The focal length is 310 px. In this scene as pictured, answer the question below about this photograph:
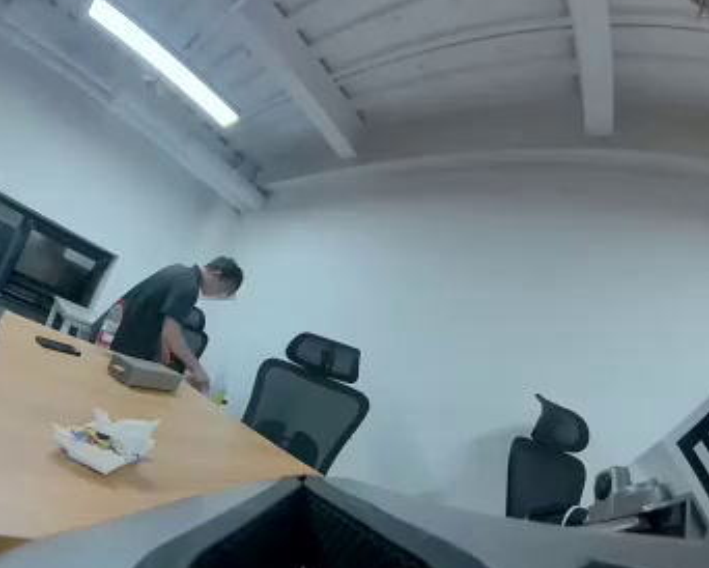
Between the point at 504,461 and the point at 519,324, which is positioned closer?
the point at 504,461

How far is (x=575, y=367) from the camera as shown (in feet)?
4.21

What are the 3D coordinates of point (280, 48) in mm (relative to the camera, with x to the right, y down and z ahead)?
(-395, -1480, 1717)

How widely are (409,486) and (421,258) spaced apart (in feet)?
4.19

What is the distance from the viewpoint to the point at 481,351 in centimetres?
152.3

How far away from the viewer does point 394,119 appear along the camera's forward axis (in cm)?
241.4

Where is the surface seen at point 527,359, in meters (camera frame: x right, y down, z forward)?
(0.826, 0.334, 1.403)

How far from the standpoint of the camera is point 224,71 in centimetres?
230.9

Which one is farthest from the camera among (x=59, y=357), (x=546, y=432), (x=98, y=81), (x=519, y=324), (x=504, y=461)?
(x=98, y=81)

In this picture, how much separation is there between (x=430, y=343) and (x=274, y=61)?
1930 mm

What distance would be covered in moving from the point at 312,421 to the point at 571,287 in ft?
4.55

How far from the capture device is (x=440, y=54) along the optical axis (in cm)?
182.5

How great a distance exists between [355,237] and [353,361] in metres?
1.17

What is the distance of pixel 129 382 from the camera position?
737 mm

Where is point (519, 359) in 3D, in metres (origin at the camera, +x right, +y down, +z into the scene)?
(0.794, 0.339, 1.424)

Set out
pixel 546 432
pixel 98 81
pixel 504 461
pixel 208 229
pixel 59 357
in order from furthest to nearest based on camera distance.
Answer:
1. pixel 208 229
2. pixel 98 81
3. pixel 504 461
4. pixel 546 432
5. pixel 59 357

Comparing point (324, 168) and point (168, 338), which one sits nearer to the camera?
point (168, 338)

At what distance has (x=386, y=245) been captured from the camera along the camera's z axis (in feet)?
6.94

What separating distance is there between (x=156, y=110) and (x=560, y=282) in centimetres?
308.1

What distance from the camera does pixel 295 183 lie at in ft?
9.68

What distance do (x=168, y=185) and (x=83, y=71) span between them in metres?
1.43

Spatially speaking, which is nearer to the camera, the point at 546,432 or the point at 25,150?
the point at 546,432

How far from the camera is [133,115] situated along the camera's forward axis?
2.09m
